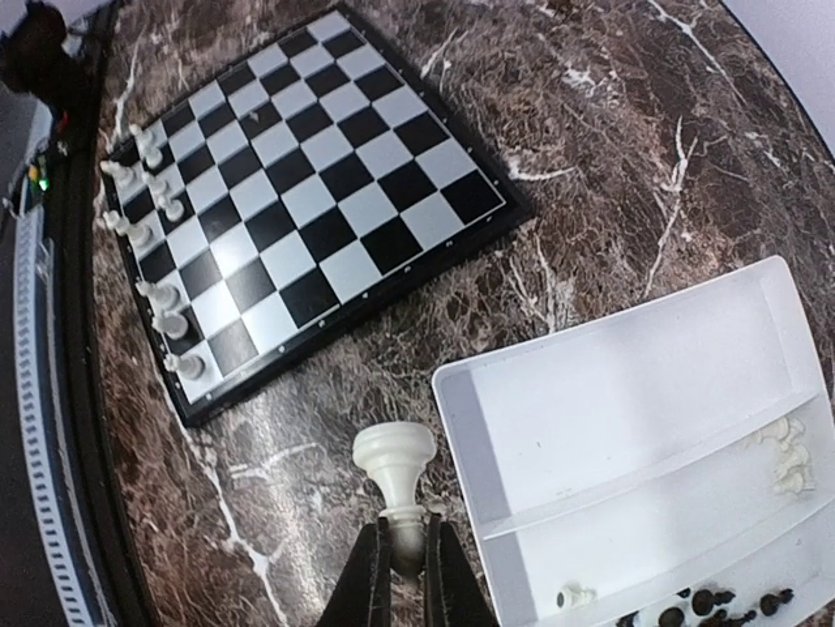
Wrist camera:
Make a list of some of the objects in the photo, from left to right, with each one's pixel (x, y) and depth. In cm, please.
chessboard: [312, 183]; 30.7 cm
white plastic tray: [604, 470]; 25.6 cm

